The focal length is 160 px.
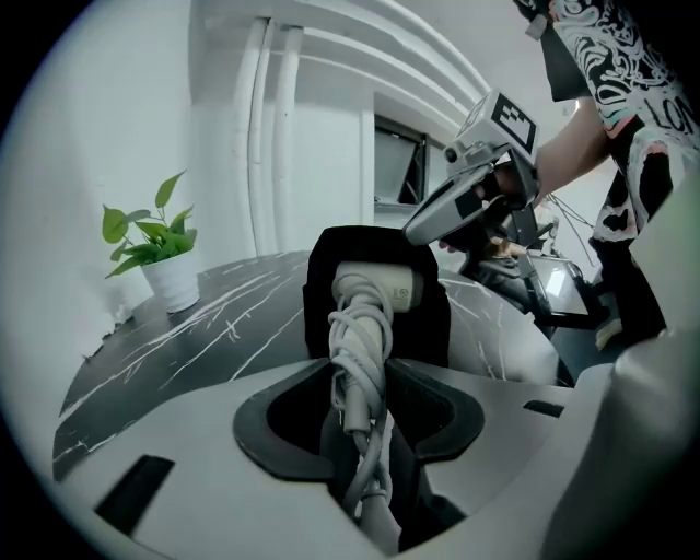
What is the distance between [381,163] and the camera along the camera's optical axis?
1459mm

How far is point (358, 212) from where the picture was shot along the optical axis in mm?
1095

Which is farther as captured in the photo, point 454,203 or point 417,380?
point 454,203

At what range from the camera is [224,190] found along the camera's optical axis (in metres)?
0.556

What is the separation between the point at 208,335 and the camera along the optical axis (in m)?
0.177

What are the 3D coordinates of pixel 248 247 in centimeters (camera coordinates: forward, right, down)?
(65.8, -46.2, -14.4)

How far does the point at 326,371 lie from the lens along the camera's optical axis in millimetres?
85

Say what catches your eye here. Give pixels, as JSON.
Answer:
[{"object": "cord", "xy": [359, 346]}, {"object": "white hair dryer", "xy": [376, 286]}]

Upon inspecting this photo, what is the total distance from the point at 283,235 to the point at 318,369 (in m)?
0.760

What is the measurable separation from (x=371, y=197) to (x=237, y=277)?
1.026 metres

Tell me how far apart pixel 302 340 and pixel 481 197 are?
0.236m

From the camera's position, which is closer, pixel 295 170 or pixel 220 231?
pixel 220 231

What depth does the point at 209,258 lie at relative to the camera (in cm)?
70.8

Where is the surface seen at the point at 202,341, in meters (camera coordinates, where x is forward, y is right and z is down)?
(0.165, -0.196, 0.081)

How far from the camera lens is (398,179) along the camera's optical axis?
171.4 cm

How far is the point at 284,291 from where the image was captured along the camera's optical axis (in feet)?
0.981

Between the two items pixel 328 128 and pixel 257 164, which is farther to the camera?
pixel 328 128

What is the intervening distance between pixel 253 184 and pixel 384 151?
1.378 meters
